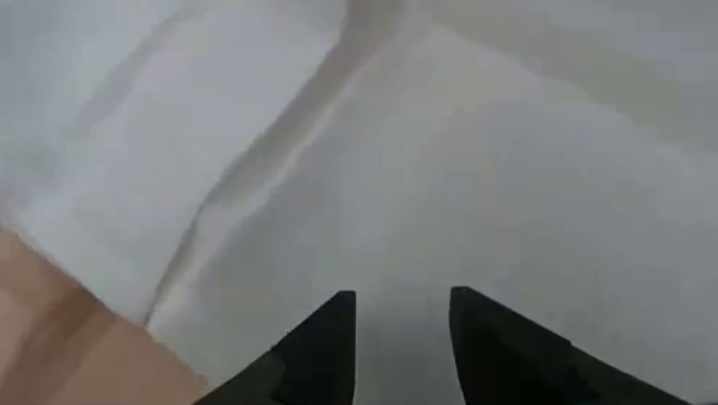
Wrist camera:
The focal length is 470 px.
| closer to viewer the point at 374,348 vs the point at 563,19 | the point at 374,348 |
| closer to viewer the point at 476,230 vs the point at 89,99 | the point at 476,230 |
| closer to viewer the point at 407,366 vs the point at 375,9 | the point at 407,366 |
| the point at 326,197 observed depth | 13.3 centimetres |
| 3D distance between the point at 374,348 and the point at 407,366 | 1.0 centimetres |
